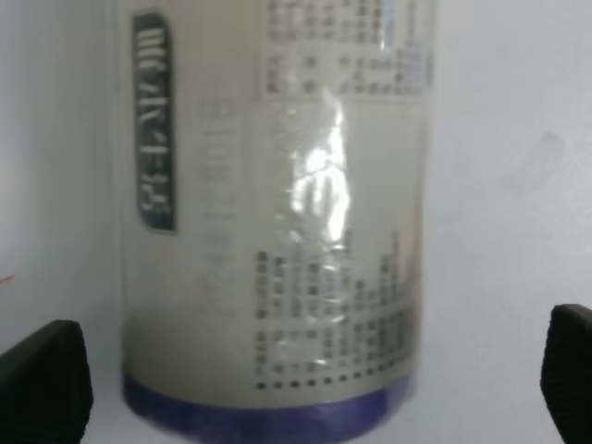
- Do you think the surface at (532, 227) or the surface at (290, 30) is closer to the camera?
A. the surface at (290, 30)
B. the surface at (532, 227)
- A
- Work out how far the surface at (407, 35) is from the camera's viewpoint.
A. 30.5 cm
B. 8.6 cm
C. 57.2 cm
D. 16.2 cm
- B
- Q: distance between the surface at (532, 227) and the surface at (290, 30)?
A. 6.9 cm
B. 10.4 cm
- B
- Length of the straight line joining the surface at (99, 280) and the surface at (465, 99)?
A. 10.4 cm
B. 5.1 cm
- A
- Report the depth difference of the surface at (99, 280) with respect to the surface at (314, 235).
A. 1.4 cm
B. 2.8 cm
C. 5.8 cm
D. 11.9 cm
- C
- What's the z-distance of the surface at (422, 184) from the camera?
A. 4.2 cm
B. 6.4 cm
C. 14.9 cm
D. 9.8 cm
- C
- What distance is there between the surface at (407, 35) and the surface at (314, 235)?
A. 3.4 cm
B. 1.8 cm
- A
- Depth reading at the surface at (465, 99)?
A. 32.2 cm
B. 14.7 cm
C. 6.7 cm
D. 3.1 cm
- B
